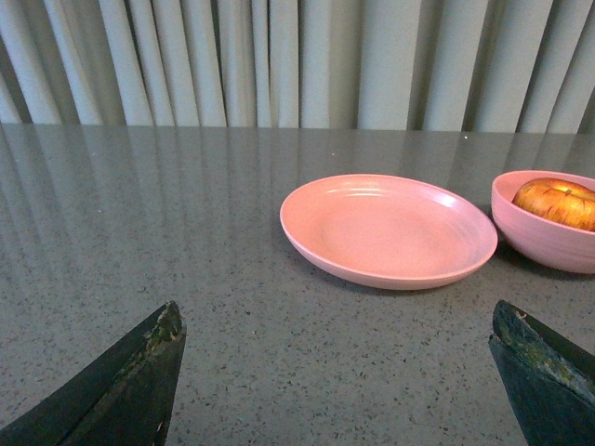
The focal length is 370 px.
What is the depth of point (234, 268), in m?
0.318
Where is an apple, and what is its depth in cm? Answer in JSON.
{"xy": [559, 200], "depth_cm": 30.4}
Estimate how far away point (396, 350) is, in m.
0.243
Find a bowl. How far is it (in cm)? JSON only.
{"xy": [561, 246], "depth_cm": 28.6}
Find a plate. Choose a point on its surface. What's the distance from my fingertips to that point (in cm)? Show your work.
Where the fingertips would meet: pixel (329, 306), depth ~ 10.2 cm
Plate: pixel (381, 231), depth ~ 36.6 cm
Forward = object depth - fingertip depth = 36.6 - 10.2 = 26.4 cm
Right of the fingertips ~ 7.4 cm
Down from the fingertips ~ -1.8 cm
Distance = sqrt(forward**2 + right**2 + down**2) = sqrt(26.4**2 + 7.4**2 + (-1.8)**2) = 27.5 cm
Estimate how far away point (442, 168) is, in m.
0.547
